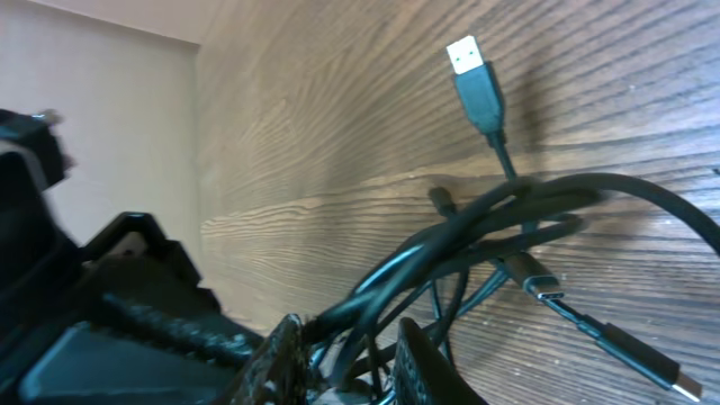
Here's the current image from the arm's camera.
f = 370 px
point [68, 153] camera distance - 70.7 cm
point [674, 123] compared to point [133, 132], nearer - point [674, 123]
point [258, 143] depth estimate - 50.5 cm
